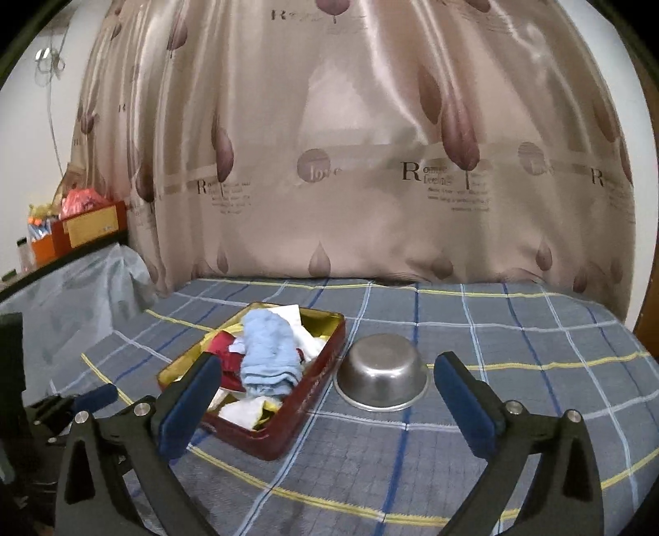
- Estimate how far from the lens the dark red tin box at pixel <305, 406> is. Report lengths in millimeters.
- 254mm
- Which one is closer up, the white cloth at pixel <243, 412> or the red cloth at pixel <225, 351>?
- the white cloth
- Identify whichever of the light blue cloth at pixel <268, 355> and the surface at <127, 344> lies farther from the camera.
- the surface at <127, 344>
- Does the surface at <245, 218> appear closer to the camera than the surface at <258, 349> in this picture?
- no
- Give the depth of the steel bowl at pixel <383, 375> relative to the camera. Report lengths in millimeters.
- 268mm
